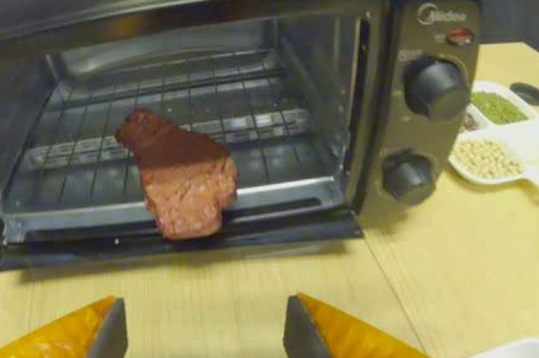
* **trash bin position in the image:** Can't see any trash bin.
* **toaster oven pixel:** (201,107)
